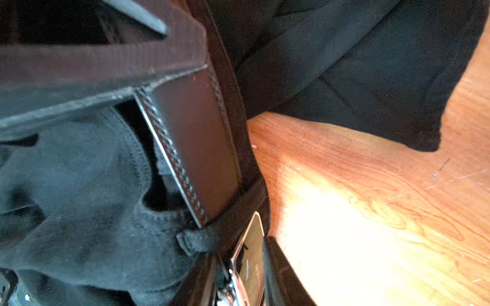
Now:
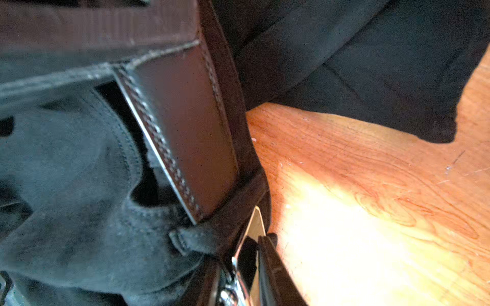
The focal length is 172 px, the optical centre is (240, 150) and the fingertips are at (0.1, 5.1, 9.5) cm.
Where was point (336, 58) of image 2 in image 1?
[331, 71]
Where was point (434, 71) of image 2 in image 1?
[420, 85]
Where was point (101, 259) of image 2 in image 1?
[115, 259]
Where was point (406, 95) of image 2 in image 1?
[395, 107]
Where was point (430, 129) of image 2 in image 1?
[417, 139]
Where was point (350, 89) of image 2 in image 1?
[344, 100]
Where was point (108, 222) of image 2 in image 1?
[121, 225]
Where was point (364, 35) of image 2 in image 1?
[358, 50]
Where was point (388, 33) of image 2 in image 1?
[380, 49]
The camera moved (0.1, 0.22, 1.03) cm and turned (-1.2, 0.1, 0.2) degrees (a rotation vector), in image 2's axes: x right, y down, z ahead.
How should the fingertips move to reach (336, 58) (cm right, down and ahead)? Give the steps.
In image 1: (331, 71)
Lens distortion: small
Corrected for the turn = (331, 71) rotated by (1.2, -0.1, -0.2) degrees = (331, 66)
Parallax in y = 66 - 58 = 8 px, too small to triangulate
Estimated depth: about 14.6 cm
Right of the camera: about 8.1 cm
Down from the camera: about -7.4 cm
From the fingertips = (right, down, depth) - fingertips = (8.1, -7.4, 14.6) - (0.1, 5.1, 9.5) = (8.0, -12.5, 5.1) cm
Between the fingers? no
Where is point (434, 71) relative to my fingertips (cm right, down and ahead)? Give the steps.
In image 1: (420, 85)
Lens distortion: small
Corrected for the turn = (420, 85) rotated by (1.2, -0.1, -0.2) degrees = (421, 80)
Parallax in x = 421 - 434 = -13 px
Pixels from centre = 421 - 240 = 181 px
Depth = (focal length * move right - pixels from centre * move ahead) / parallax = (172 * 0.1 - 181 * 1.03) / (-13) = (17.2 - 186.43) / (-13) = -169.23 / (-13) = 13.0 cm
Right of the camera: about 14.7 cm
Down from the camera: about -5.6 cm
From the fingertips = (right, down, depth) - fingertips = (14.7, -5.6, 13.0) - (0.1, 5.1, 9.5) = (14.6, -10.7, 3.5) cm
Between the fingers? no
